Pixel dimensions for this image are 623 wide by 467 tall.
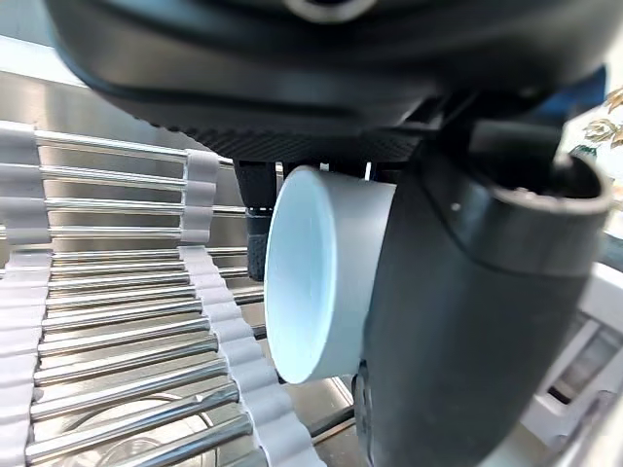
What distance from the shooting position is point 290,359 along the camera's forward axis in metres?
0.09

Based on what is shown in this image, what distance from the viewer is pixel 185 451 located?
0.09 m

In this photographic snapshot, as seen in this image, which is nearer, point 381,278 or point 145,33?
point 145,33

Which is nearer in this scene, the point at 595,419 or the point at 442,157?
the point at 442,157

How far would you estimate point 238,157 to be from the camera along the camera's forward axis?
8.5cm

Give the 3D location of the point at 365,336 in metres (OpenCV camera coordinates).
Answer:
(0.010, 0.022, 0.070)

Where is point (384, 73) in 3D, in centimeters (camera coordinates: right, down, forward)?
(0.9, -2.6, 4.3)

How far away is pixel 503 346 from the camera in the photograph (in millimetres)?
53

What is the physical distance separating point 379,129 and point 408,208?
16mm

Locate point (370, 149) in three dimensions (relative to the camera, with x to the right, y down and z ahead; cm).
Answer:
(1.1, -2.5, 7.3)

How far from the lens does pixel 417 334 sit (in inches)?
2.24

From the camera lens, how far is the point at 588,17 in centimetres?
3.9

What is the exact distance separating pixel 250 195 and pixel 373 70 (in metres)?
0.11

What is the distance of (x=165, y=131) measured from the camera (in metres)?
0.25

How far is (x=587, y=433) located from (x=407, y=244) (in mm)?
98

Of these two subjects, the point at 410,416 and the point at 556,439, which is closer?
the point at 410,416

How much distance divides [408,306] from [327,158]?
0.05 meters

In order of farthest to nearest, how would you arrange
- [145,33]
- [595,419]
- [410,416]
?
1. [595,419]
2. [410,416]
3. [145,33]

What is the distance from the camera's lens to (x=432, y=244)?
5.2 cm

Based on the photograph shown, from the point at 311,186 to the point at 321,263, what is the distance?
0.02 m

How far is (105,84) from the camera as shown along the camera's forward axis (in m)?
0.05

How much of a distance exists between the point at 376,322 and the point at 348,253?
0.02m

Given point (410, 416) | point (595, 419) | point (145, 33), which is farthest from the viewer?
point (595, 419)
